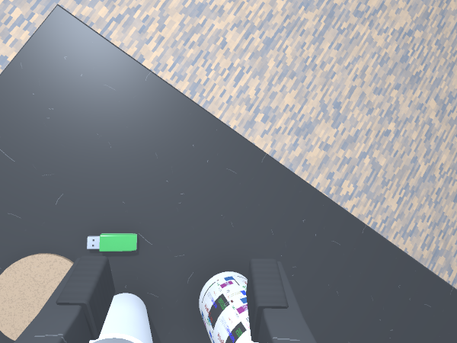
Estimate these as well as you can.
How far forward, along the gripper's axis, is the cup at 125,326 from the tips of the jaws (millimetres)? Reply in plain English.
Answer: Along the tool axis, the cup at 125,326 sits beyond the tool tip by 63 mm.
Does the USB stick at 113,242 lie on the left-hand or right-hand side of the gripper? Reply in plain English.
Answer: Compared with the jaws, the USB stick at 113,242 is off to the left.
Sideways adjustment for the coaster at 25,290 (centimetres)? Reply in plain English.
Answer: The lateral offset of the coaster at 25,290 from the gripper fingertips is 16.8 cm left.
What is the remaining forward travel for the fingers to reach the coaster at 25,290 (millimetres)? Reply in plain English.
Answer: Along the gripper's pointing direction, the coaster at 25,290 lies ahead of the fingertips by 118 mm.
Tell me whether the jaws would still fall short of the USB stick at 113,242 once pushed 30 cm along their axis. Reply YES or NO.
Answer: NO
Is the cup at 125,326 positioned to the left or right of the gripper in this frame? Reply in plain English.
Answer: The cup at 125,326 is positioned to the gripper's left.
